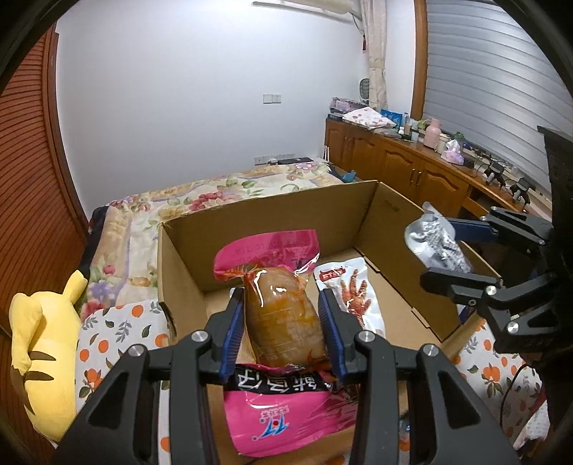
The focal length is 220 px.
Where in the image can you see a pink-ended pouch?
(282, 322)

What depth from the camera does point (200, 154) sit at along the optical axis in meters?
1.72

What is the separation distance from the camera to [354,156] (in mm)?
1789

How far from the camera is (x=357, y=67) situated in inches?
66.43

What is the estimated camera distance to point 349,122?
160.5 cm

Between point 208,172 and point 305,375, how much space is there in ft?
6.59

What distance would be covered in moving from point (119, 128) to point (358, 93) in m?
2.32

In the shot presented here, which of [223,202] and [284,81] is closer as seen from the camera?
[223,202]

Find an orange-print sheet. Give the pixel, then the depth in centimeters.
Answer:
(107, 339), 20.2 centimeters

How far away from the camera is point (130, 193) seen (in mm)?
1604

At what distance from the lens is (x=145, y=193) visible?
3.400 ft

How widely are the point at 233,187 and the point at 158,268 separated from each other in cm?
104.3

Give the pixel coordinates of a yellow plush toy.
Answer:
[43, 336]

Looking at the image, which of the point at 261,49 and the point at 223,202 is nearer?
the point at 223,202

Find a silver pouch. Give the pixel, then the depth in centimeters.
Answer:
(435, 240), 11.8 centimeters

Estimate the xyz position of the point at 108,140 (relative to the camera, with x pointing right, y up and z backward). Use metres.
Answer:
(-1.436, 0.791, -1.233)

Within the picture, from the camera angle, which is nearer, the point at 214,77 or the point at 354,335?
the point at 354,335

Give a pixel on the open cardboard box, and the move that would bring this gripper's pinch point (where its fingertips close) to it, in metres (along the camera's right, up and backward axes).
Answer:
(273, 219), offset (-0.013, 0.057, -0.134)

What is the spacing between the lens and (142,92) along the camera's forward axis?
3.780 feet

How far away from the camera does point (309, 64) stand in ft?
5.08

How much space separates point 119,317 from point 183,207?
32.87 inches

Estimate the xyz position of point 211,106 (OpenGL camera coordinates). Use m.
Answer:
(-0.594, 1.075, -1.502)
